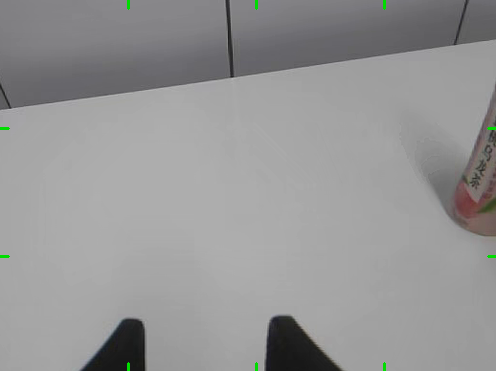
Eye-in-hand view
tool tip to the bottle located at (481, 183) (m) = 0.415
